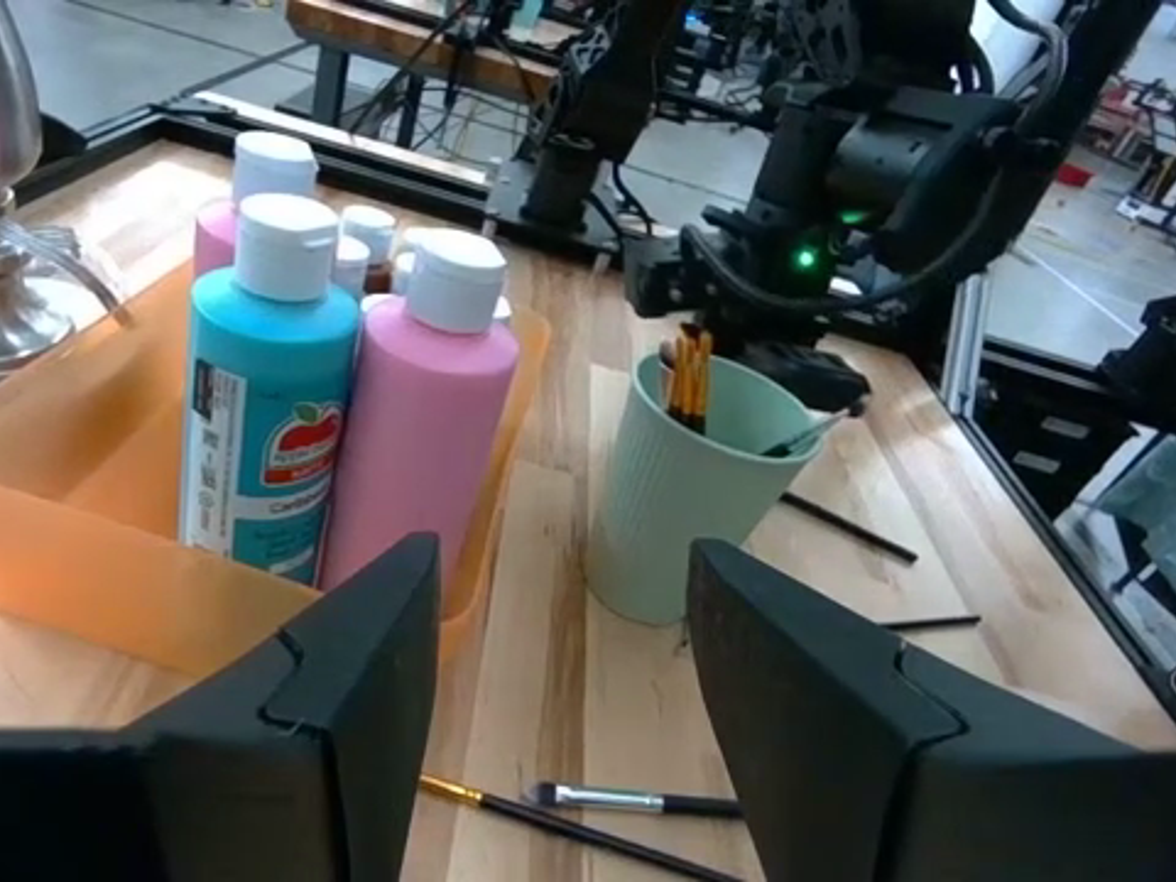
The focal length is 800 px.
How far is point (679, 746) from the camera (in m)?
0.319
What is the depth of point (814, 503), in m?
0.498
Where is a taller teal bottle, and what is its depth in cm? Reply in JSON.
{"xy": [256, 410], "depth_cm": 24.8}
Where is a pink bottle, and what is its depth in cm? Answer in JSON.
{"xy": [422, 395], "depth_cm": 24.7}
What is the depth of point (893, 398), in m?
0.671
